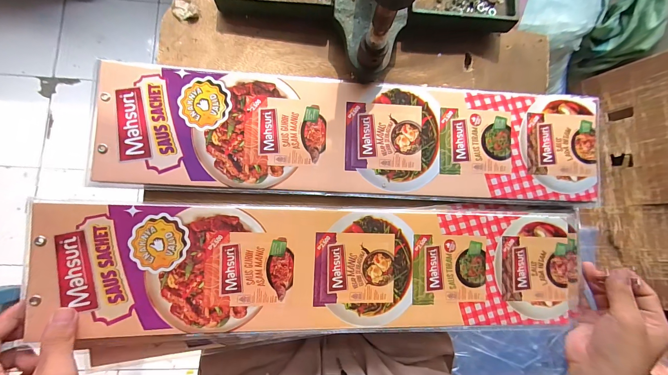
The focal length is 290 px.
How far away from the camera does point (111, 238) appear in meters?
0.277

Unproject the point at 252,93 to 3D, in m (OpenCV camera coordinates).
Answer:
(-0.090, -0.105, 0.320)

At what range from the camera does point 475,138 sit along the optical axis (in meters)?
0.345

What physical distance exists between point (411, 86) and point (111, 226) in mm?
354

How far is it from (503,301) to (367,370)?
18.6 cm

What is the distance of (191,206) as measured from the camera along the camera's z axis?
0.291 meters

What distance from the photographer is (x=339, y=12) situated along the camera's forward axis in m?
0.320

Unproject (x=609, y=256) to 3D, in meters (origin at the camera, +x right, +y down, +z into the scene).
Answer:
(0.978, 0.246, 1.023)

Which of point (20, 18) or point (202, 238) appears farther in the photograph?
point (20, 18)

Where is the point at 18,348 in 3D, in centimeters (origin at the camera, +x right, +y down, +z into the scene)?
(-29.1, 14.8, 26.5)

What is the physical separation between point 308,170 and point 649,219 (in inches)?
50.15

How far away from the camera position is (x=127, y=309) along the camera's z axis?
281 mm

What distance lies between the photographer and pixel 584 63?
1089 millimetres

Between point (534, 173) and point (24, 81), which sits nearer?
point (534, 173)

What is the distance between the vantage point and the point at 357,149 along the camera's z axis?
12.97 inches

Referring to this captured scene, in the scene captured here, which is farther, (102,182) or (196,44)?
(196,44)

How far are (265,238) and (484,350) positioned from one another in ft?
3.284

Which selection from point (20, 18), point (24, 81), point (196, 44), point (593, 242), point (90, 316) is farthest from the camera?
point (24, 81)

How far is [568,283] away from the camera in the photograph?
351 mm

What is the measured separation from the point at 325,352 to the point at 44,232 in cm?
33.2

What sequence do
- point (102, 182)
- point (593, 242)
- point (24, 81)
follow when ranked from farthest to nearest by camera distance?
point (24, 81) > point (593, 242) > point (102, 182)

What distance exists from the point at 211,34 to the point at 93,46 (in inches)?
47.45

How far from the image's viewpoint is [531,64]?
38.2 centimetres
